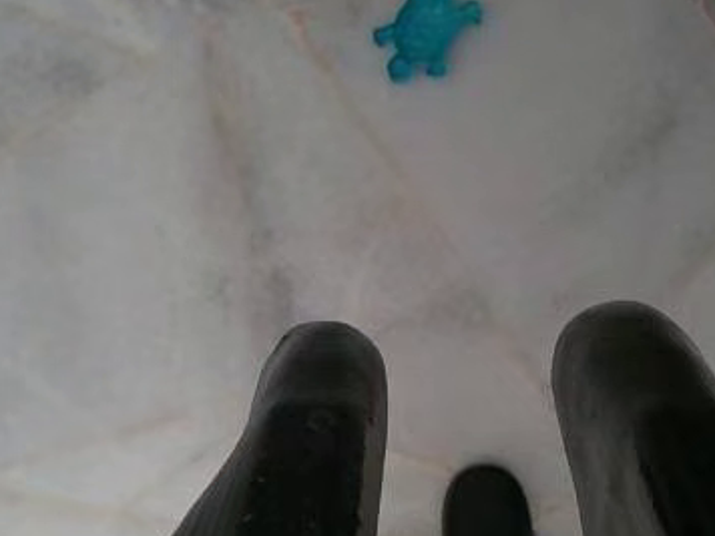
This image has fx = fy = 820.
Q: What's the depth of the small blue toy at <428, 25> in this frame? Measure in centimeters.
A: It's about 68.5 cm away.
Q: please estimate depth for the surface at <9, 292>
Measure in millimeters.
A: About 701 mm.
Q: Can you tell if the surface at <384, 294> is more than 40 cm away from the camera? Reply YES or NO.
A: YES
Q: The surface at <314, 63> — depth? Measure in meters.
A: The camera is 0.704 m from the surface at <314, 63>.
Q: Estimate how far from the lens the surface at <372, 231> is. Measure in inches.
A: Estimated at 26.7 in.
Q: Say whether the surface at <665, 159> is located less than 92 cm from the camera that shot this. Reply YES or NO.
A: YES
